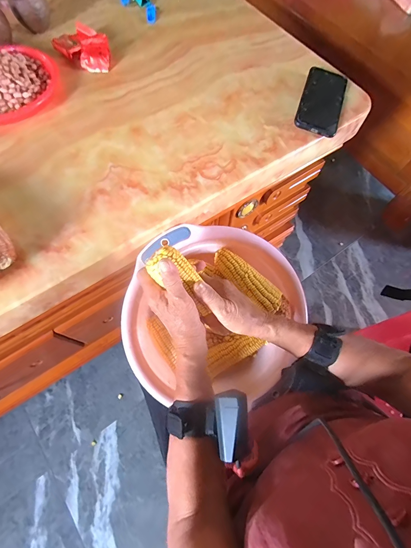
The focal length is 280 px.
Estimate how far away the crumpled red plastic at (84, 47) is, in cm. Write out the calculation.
Opposite edges: (52, 39), (110, 67)
Physical size across the view ≈ 12.5 cm
Size in the image = sqrt((110 - 52)^2 + (67 - 39)^2) = 64 px
Depth = focal length * physical size / size in the image = 280 * 12.5 / 64 = 54.7 cm
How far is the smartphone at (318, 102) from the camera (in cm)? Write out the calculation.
Opposite edges: (331, 71), (312, 132)
Physical size across the view ≈ 11.4 cm
Size in the image = sqrt((331 - 312)^2 + (132 - 71)^2) = 64 px
Depth = focal length * physical size / size in the image = 280 * 11.4 / 64 = 49.9 cm
